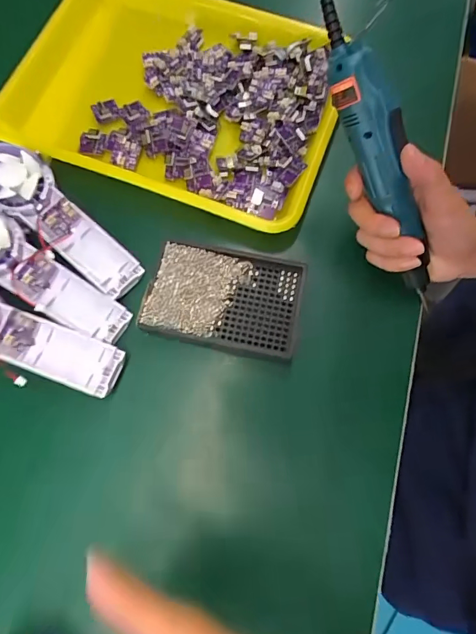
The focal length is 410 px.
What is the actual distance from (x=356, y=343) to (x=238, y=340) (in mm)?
185

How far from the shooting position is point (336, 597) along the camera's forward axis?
467 millimetres

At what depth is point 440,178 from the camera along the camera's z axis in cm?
31.0

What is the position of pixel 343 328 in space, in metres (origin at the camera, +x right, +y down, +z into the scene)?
(0.122, 0.012, 0.486)

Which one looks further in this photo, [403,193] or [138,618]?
[403,193]

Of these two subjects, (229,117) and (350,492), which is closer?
(229,117)

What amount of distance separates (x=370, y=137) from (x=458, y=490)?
0.32 m

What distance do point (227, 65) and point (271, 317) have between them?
278 mm

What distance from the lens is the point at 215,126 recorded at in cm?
41.5

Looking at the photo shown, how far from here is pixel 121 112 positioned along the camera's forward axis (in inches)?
16.67

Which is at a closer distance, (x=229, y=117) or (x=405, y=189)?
(x=405, y=189)

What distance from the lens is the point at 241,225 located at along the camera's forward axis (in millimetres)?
382

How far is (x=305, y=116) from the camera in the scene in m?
0.42

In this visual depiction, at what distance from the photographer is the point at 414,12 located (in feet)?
2.69

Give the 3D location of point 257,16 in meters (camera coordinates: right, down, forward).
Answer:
(0.021, -0.334, 0.446)

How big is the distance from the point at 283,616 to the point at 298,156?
0.48 metres

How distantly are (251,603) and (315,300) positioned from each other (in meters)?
0.34

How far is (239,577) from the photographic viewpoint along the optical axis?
0.47m

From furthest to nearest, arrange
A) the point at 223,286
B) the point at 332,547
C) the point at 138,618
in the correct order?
1. the point at 332,547
2. the point at 223,286
3. the point at 138,618

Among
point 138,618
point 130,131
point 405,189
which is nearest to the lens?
point 138,618

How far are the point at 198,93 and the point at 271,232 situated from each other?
165 millimetres

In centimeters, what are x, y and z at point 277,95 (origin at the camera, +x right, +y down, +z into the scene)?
(4.1, -23.1, 42.3)

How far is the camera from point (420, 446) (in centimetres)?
42.7
